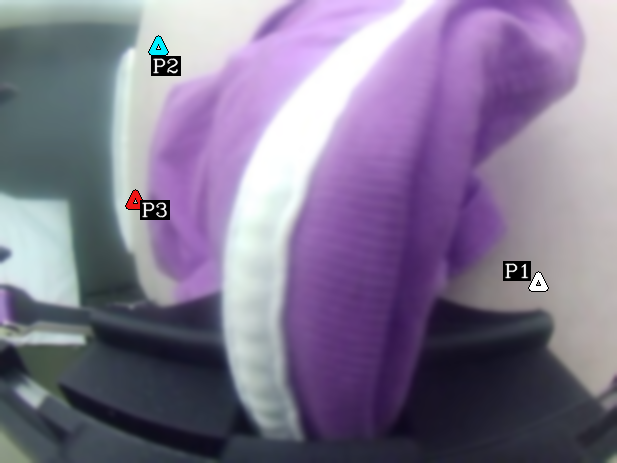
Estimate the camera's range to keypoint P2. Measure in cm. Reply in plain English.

In this image, the depth of keypoint P2 is roughly 34.5 cm.

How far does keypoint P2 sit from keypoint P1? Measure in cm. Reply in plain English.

Keypoint P2 lies at a distance from keypoint P1 of about 51.1 cm.

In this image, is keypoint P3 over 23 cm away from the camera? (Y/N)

Y

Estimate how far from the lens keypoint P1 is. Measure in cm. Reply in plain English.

Along the camera's viewing axis, keypoint P1 is 7.5 cm out.

